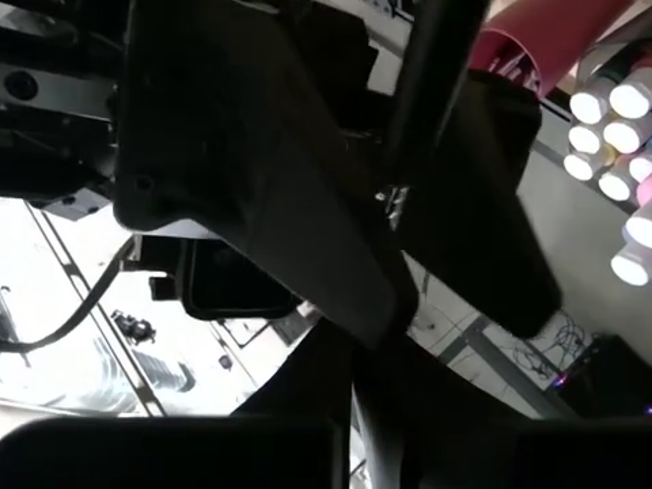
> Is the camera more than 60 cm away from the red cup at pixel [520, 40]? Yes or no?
no
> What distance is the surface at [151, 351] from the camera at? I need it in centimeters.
about 376.5 cm
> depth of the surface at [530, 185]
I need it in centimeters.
about 216.6 cm
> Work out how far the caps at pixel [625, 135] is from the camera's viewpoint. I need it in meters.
about 0.323 m
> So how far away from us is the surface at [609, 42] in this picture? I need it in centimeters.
about 31.5 cm
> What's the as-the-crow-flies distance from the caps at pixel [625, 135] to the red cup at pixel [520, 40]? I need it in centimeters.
about 10.5 cm
